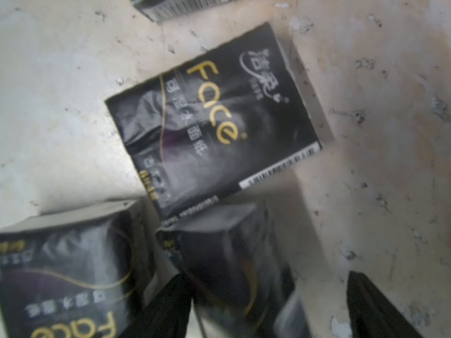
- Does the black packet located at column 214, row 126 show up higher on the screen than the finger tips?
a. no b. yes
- b
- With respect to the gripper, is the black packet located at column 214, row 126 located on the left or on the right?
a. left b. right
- a
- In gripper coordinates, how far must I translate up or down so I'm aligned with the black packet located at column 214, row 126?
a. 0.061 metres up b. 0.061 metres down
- a
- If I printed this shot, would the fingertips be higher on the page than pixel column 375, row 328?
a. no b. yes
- b
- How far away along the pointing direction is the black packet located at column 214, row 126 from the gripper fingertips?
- 0.010 metres
